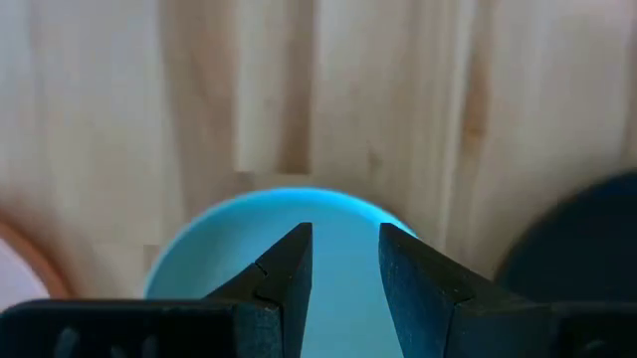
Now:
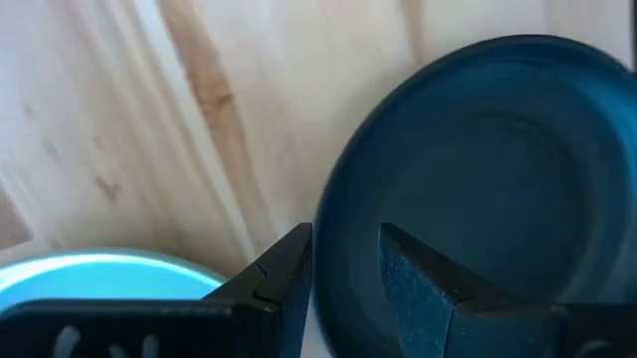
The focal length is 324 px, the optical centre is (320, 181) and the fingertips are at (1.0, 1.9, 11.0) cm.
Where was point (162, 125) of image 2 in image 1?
[430, 134]
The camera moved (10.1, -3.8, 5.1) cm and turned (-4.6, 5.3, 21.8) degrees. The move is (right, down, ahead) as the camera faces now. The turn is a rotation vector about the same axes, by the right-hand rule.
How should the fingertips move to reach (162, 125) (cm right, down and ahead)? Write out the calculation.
Same point in image 1: (430, 134)
Lens distortion: small
With the camera's turn undone = (430, 134) rotated by (4.6, -5.3, -21.8) degrees = (370, 77)
Shift in x = 370 − 162 = 208 px
Pixels from centre = 370 − 320 = 50 px
Depth = (focal length × move right − pixels from centre × move ahead) / shift = (324 × 10.1 − 50 × 5.1) / 208 = (3272.4 − 255) / 208 = 3017.4 / 208 = 14.5 cm
Right of the camera = (x − centre x) × depth / focal length = (162 − 320) × 14.5 / 324 = -7.1 cm
Down from the camera = (y − centre y) × depth / focal length = (125 − 181) × 14.5 / 324 = -2.5 cm
Offset = (right, down, depth) − fingertips = (-7.1, -2.5, 14.5) − (1.0, 1.9, 11.0) = (-8.1, -4.4, 3.5) cm
Is that point where the fingertips would close? no
